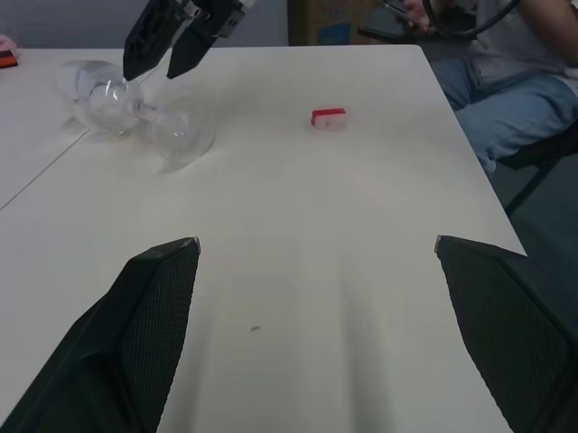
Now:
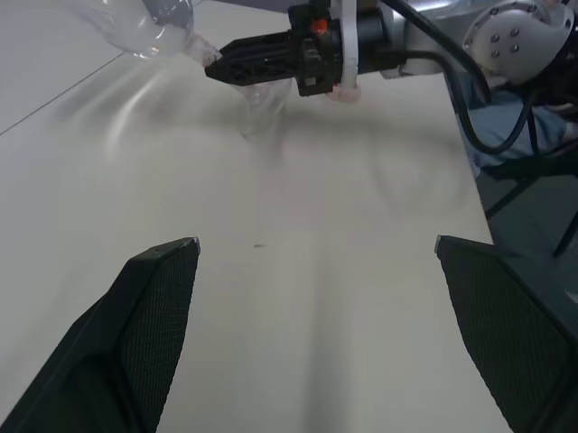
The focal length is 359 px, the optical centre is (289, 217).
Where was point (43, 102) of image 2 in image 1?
[22, 189]
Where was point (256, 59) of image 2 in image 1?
moved
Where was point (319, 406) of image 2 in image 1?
out of view
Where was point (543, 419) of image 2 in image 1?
on the gripper
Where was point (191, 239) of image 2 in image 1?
on the gripper
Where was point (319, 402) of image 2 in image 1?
out of view
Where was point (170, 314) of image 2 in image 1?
on the gripper
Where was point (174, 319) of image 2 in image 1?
on the gripper
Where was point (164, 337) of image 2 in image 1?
on the gripper
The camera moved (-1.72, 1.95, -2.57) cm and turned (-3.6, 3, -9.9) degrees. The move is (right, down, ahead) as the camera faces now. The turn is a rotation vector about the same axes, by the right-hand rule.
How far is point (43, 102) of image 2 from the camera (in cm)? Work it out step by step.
In image 1: (22, 189)
Lens distortion: small
Corrected for the turn = (22, 189) rotated by (3.6, -3, 9.9) degrees = (0, 115)
Shift in x = 0 - 43 = -43 px
Pixels from centre = 0 - 289 = -289 px
Depth = (focal length * move right - pixels from centre * move ahead) / shift = (359 * (-1.72) - (-289) * (-2.57)) / (-43) = (-617.48 - 742.73) / (-43) = -1360.21 / (-43) = 31.6 cm
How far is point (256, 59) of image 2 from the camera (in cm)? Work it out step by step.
In image 1: it moved, so can't triangulate
Depth ~ 26.3 cm
